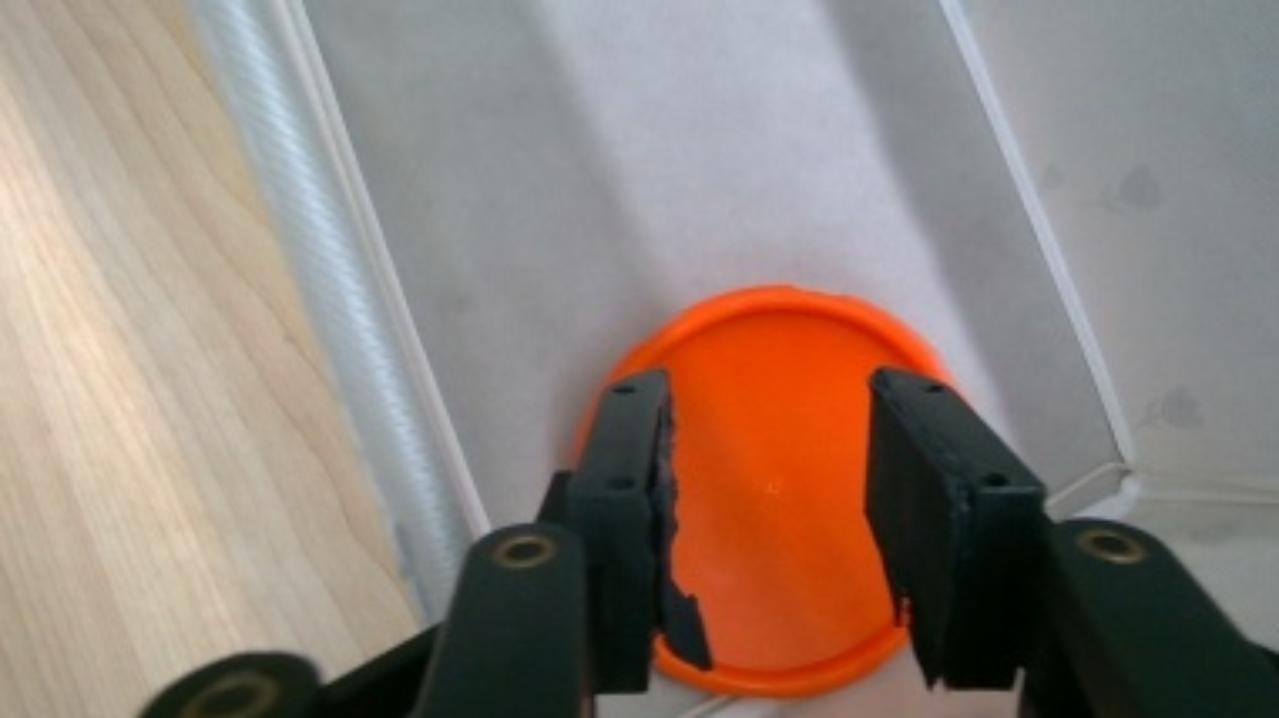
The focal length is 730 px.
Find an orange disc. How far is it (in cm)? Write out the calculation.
Location: (763, 427)
Opposite edges: (762, 287), (829, 690)
Size in the image = √((829 − 762)² + (690 − 287)²) = 409 px
Actual size ≈ 15.0 cm
Distance = focal length × actual size / size in the image = 730 × 15.0 / 409 = 26.8 cm
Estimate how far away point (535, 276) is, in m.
0.27
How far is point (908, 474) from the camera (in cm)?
8.4
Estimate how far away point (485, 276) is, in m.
0.27
